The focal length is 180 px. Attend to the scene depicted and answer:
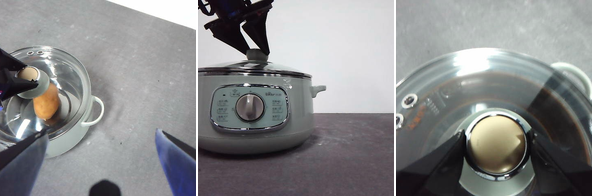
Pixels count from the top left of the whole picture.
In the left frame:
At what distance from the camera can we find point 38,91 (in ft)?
1.195

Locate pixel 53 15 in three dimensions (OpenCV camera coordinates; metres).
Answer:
(-0.172, -0.320, 0.723)

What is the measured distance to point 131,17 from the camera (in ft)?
2.365

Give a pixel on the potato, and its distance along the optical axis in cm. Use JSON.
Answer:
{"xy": [46, 103], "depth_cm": 42.2}

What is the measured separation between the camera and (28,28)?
688mm

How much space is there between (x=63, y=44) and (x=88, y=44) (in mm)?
87

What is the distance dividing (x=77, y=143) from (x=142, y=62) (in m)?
0.342

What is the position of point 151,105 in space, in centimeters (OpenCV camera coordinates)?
(15.6, 2.3, 53.8)

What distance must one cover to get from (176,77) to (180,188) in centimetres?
55.5

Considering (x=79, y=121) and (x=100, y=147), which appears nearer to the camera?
(x=79, y=121)

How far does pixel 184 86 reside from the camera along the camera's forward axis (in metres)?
0.570

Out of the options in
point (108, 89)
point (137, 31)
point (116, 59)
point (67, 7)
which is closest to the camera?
point (108, 89)

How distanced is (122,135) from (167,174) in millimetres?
401

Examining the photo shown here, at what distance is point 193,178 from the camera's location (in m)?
0.077

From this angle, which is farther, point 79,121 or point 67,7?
point 67,7

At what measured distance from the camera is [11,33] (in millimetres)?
674

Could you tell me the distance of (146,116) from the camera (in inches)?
20.56

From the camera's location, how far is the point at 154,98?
550 millimetres
